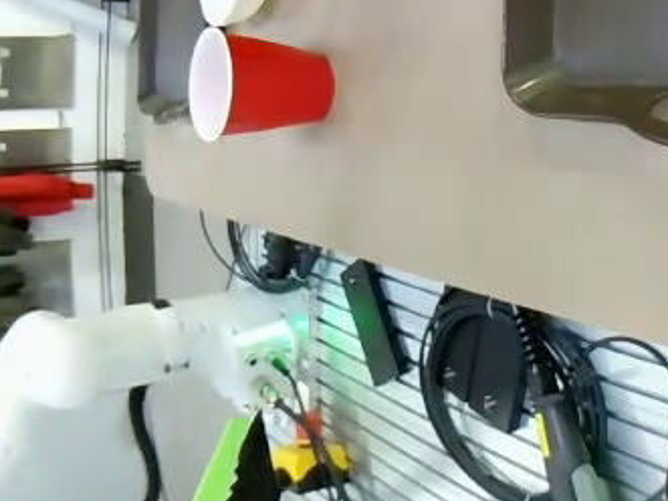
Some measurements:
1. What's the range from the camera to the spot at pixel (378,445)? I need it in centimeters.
about 91 cm
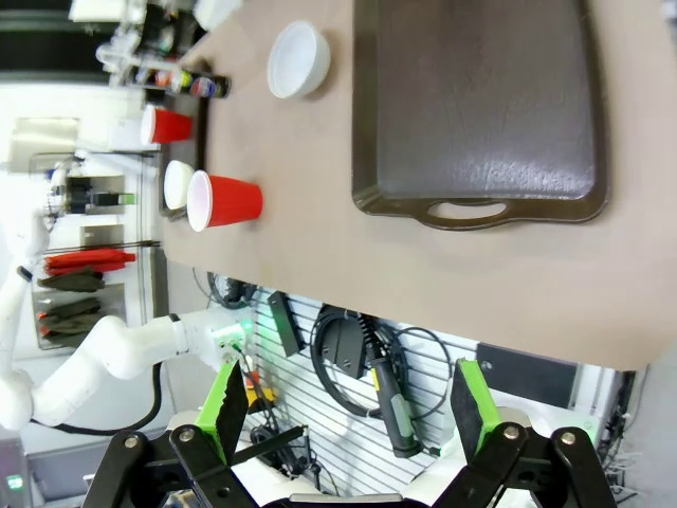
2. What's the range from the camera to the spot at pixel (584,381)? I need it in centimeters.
about 41 cm
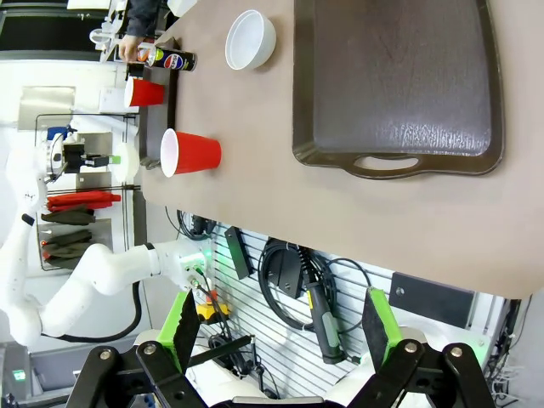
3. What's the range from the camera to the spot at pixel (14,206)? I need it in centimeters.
about 284 cm
